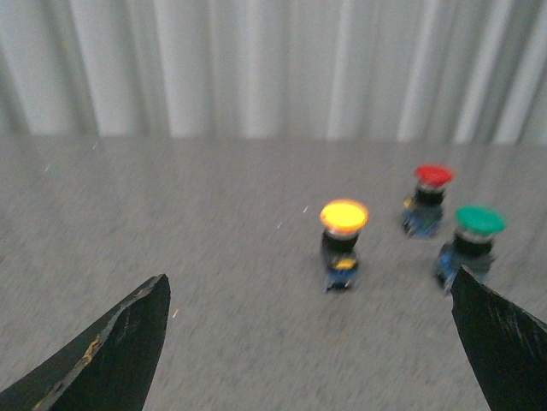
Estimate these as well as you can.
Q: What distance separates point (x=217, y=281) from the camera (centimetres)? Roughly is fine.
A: Looks like 32 centimetres.
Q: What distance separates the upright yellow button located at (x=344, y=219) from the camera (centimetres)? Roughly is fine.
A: Looks like 28 centimetres.
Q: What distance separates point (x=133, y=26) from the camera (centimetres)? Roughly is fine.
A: Looks like 63 centimetres.
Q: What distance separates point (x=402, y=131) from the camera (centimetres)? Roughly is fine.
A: Looks like 68 centimetres.
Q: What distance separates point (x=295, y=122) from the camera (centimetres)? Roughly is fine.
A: Looks like 69 centimetres.
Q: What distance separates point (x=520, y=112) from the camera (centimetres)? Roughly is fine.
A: Looks like 65 centimetres.
